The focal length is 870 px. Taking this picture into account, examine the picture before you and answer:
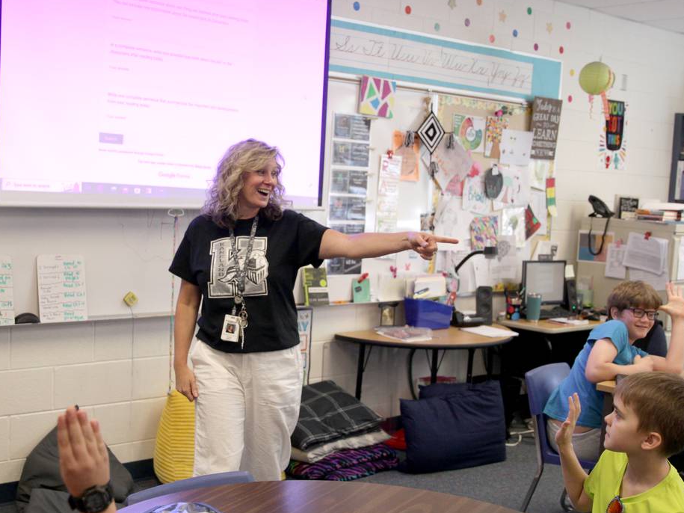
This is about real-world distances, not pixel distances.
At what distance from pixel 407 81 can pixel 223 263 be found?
103 inches

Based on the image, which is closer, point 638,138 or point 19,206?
point 19,206

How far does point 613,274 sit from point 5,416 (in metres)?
4.18

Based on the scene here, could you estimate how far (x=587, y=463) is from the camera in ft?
11.9

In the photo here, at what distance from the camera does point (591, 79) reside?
5.87m

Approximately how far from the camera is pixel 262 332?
2.86m

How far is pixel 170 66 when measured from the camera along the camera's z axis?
3955 millimetres

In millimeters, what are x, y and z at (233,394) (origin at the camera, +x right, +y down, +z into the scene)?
(-358, 456, 2862)

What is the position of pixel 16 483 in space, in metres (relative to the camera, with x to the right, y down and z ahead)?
(-1.44, 1.00, 3.74)

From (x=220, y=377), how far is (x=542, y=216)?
3822 mm

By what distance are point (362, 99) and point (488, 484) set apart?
2165mm

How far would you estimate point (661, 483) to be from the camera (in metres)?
2.17

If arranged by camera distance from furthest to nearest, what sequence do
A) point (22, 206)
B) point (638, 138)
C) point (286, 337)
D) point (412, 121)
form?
point (638, 138) → point (412, 121) → point (22, 206) → point (286, 337)

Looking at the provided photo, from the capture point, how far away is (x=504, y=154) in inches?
229

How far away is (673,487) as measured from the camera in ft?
7.09

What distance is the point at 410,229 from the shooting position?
539 centimetres

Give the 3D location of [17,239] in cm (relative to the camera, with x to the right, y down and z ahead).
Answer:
(-138, -7, 362)

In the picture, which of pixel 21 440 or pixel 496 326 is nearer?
pixel 21 440

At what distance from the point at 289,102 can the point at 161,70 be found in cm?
75

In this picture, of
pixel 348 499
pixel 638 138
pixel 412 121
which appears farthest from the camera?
pixel 638 138

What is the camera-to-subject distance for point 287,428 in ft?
9.69

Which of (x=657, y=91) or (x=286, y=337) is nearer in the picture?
(x=286, y=337)

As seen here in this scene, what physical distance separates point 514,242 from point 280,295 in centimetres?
335
